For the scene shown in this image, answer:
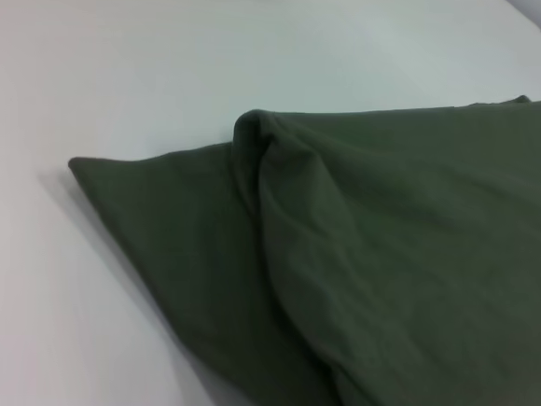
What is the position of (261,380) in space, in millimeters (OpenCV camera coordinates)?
(-4, 76, 244)

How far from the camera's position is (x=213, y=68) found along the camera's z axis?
41.5 centimetres

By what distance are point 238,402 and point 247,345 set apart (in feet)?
0.09

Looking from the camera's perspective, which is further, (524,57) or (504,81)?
(524,57)

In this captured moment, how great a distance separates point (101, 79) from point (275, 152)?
0.382ft

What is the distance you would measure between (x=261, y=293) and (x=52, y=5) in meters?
0.26

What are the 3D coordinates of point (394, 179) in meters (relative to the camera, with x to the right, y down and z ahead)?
(0.081, -0.015, 0.374)

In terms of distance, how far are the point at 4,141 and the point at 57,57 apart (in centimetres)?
8.9

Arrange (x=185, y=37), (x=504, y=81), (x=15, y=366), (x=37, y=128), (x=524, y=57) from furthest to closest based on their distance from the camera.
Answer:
(x=524, y=57), (x=504, y=81), (x=185, y=37), (x=37, y=128), (x=15, y=366)

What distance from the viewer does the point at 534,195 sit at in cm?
42.9

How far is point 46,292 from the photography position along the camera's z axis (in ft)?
0.75

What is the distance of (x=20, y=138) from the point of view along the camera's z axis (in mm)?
286

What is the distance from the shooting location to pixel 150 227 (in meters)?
0.28

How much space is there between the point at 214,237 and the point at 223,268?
20mm

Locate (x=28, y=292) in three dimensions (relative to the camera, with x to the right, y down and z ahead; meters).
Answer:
(-0.096, 0.036, 0.227)

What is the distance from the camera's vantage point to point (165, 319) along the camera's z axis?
24.4cm

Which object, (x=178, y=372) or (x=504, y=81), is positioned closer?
(x=178, y=372)

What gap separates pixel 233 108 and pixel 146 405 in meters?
0.22

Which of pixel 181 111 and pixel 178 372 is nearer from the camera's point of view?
pixel 178 372

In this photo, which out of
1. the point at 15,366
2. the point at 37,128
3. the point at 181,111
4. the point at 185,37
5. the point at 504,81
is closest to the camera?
the point at 15,366

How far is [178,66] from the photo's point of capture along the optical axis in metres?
0.40

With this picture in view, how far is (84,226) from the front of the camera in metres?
0.26

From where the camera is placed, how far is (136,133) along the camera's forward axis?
1.067ft
